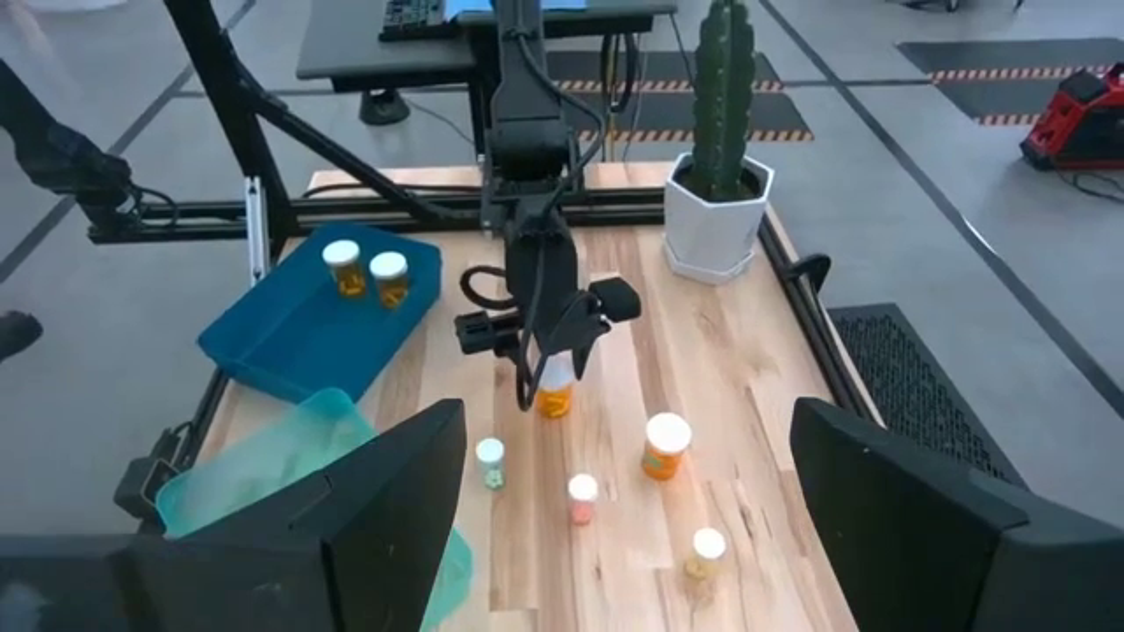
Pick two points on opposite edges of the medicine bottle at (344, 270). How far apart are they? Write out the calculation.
Physical span: about 7.8 cm
Edges: (338, 240), (350, 297)
Apparent span = sqrt((350 - 338)^2 + (297 - 240)^2) = 58 px
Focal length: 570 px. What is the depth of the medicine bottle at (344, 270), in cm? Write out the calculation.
Depth = focal length * physical span / apparent span = 570 * 7.8 / 58 = 76.7 cm
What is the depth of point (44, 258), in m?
2.097
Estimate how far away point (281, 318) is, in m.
0.748
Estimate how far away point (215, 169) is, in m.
2.432
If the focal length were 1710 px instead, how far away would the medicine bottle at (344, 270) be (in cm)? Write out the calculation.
Depth = focal length * physical span / apparent span = 1710 * 7.8 / 58 = 230.0 cm
